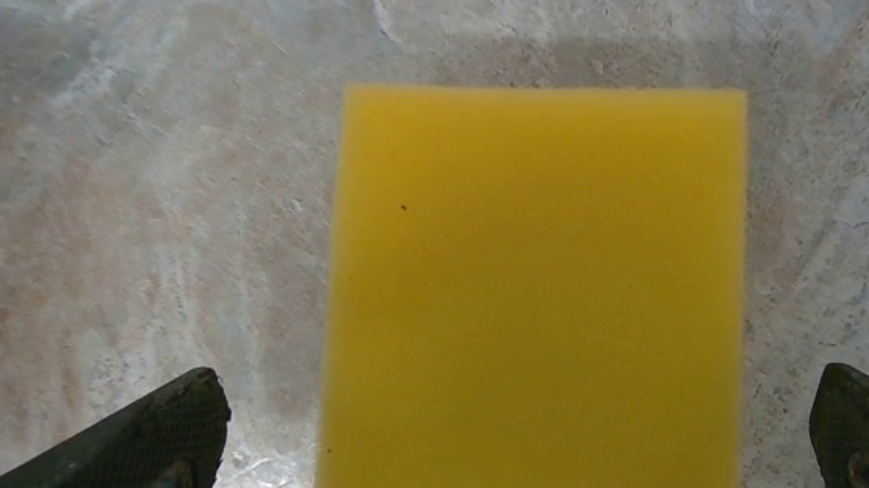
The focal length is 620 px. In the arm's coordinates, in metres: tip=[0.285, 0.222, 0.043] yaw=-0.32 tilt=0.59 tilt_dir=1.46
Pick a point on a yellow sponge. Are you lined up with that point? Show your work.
Yellow sponge: pixel (533, 318)
Going straight down, the gripper lands at: (522, 396)
Gap right in the image ≈ 0.002 m
Gap up in the image ≈ 0.012 m
Image right, in the arm's axes = (cos(yaw), sin(yaw)) = (cos(-0.32), sin(-0.32)) = (0.949, -0.315)
Image up, in the arm's axes = (-sin(yaw), cos(yaw)) = (0.315, 0.949)
Move = gap right * image right + gap up * image up = 0.002 * (0.949, -0.315) + 0.012 * (0.315, 0.949) = (0.006, 0.011) m
Goal = tip + move = (0.285, 0.222) + (0.006, 0.011) = (0.291, 0.233) m
Length of the move = sqrt(0.006^2 + 0.011^2) = 0.013 m
Lined up (within 0.02 m)? 0.013 < 0.02, so yes
